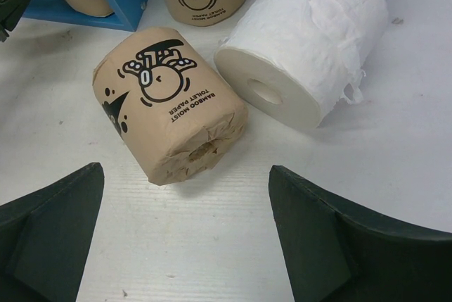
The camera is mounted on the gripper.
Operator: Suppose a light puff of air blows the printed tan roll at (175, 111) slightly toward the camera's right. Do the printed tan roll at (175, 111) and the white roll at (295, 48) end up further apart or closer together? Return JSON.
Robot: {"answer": "closer together"}
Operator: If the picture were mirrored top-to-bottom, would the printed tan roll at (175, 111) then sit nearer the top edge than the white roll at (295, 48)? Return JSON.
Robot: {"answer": "yes"}
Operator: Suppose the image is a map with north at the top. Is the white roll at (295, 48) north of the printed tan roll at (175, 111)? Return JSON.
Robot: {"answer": "yes"}
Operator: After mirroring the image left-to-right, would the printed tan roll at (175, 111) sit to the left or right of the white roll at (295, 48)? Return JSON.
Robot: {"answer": "right"}
